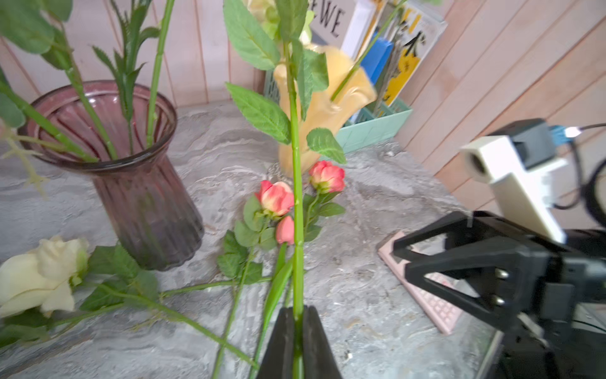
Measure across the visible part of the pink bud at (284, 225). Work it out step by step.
Real span: about 4.0 cm
Edges: (284, 241), (285, 216)
Span in the image = sqrt((285 - 284)^2 + (241 - 216)^2) = 25 px
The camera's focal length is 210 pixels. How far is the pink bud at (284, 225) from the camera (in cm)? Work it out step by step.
Distance from the camera = focal length * real span / span in the image = 210 * 4.0 / 25 = 33.6 cm
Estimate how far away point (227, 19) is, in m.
0.10
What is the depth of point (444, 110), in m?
0.56
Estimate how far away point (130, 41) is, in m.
0.17
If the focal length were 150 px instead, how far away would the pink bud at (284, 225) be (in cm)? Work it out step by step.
Distance from the camera = focal length * real span / span in the image = 150 * 4.0 / 25 = 24.0 cm
